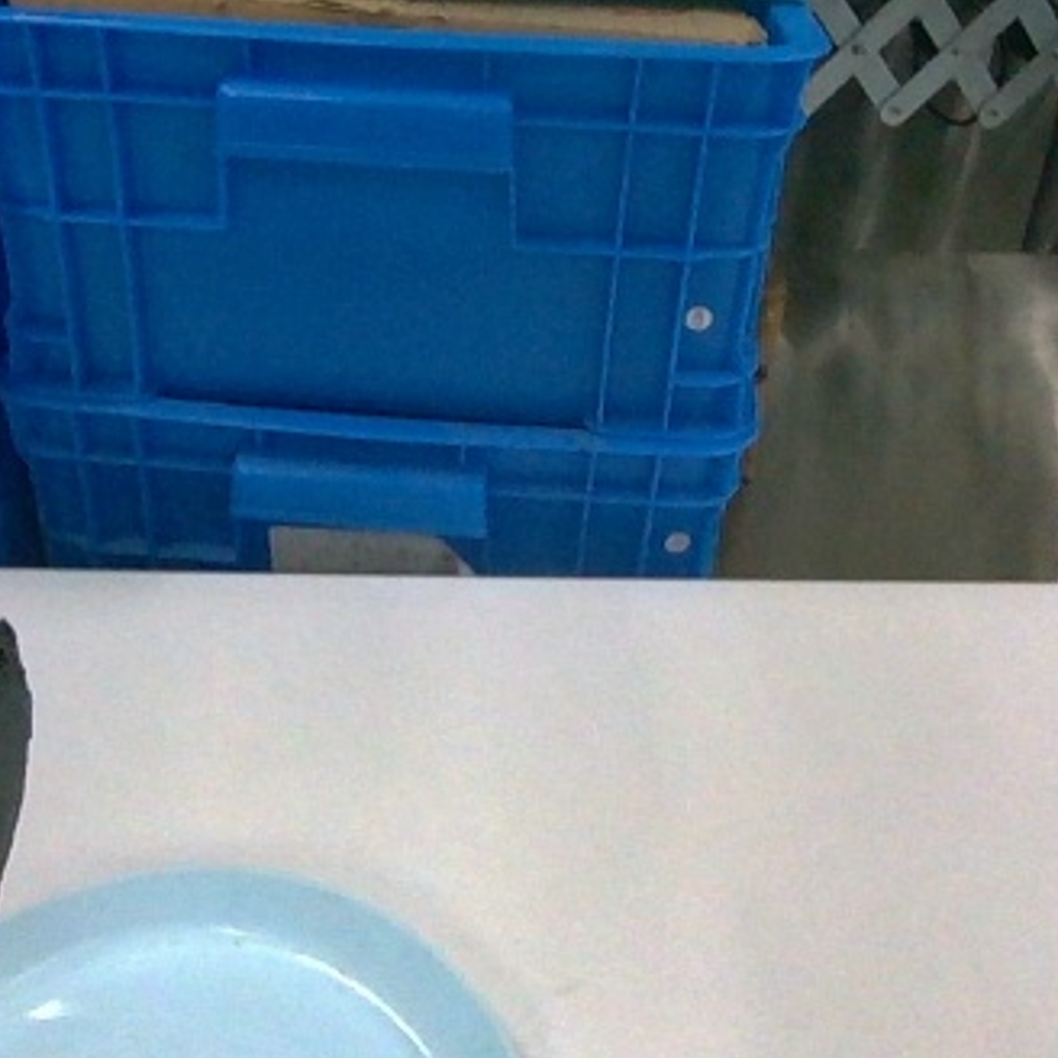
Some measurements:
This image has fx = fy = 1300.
### Please tell me how long the blue crate at pixel column 282, row 217 is. Tell me briefly.
About 28.9 cm, I think.

### For this image, determine the depth of the blue crate at pixel column 282, row 217. Tell me briefly.
The blue crate at pixel column 282, row 217 sits about 48.2 cm away.

